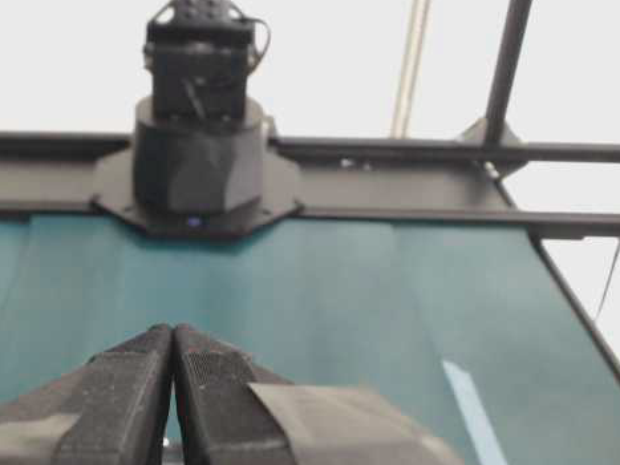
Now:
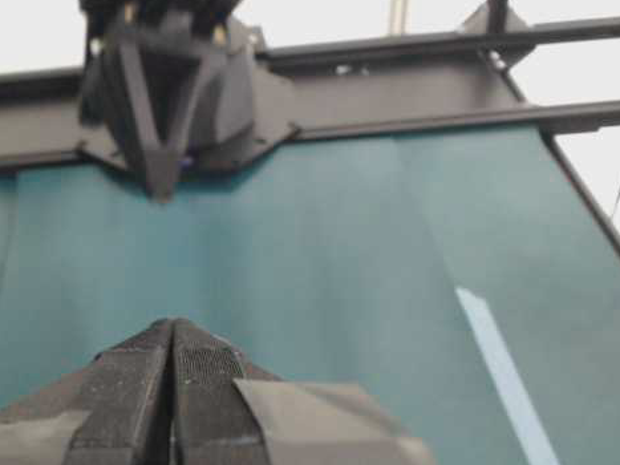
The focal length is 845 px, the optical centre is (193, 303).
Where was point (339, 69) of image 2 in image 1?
[343, 162]
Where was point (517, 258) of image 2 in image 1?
[501, 339]
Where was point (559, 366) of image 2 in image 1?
[536, 436]
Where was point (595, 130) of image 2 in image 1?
[580, 239]
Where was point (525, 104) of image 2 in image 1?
[515, 209]
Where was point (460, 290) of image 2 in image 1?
[445, 362]
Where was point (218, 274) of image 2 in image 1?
[216, 324]
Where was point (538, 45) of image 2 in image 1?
[530, 161]
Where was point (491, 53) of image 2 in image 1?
[486, 164]
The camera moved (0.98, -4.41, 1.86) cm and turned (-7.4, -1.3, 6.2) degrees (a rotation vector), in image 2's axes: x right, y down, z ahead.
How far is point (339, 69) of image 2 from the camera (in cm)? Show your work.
Same point in image 1: (343, 162)
Lens distortion: small
Without the rotation = (343, 162) rotated by (7.4, 1.3, -6.2) degrees = (345, 29)
Disparity in y = 29 - 69 = -40 px
Pixels from centre = 29 - 303 = -274 px
Depth = (focal length · move down - pixels from centre · move ahead) / disparity = (845 · (-4.41) - (-274) · 1.86) / (-40) = (-3726.45 - (-509.64)) / (-40) = -3216.81 / (-40) = 80.4 cm
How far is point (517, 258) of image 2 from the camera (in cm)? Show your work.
Same point in image 1: (501, 339)
Lens distortion: small
Without the rotation = (501, 339) rotated by (7.4, 1.3, -6.2) degrees = (521, 195)
Disparity in y = 195 - 258 = -63 px
Pixels from centre = 195 - 303 = -108 px
Depth = (focal length · move down - pixels from centre · move ahead) / disparity = (845 · (-4.41) - (-108) · 1.86) / (-63) = (-3726.45 - (-200.88)) / (-63) = -3525.57 / (-63) = 56.0 cm
